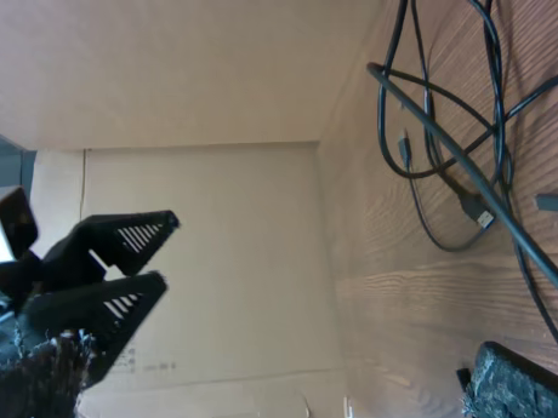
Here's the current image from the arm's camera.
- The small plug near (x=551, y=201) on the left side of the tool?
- No.
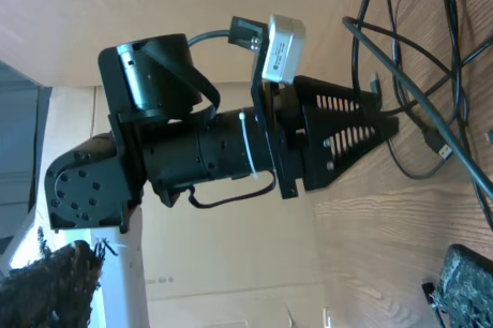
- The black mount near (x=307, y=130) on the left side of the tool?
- No.
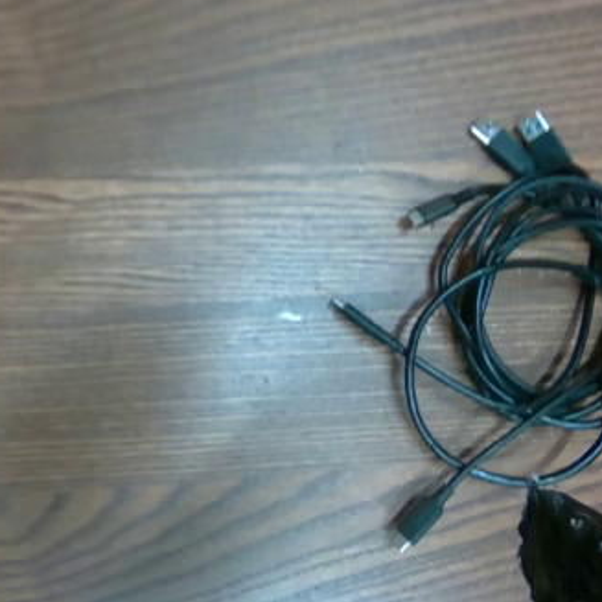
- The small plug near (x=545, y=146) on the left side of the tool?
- No.
